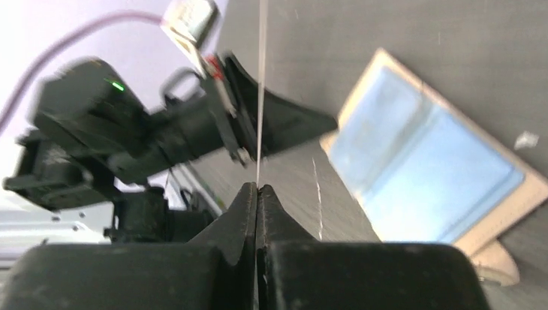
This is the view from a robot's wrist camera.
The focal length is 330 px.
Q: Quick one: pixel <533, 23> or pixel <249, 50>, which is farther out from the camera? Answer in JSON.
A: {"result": "pixel <249, 50>"}
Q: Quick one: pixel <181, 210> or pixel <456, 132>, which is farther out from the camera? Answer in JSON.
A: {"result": "pixel <181, 210>"}
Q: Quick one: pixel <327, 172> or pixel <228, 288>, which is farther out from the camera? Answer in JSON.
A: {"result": "pixel <327, 172>"}
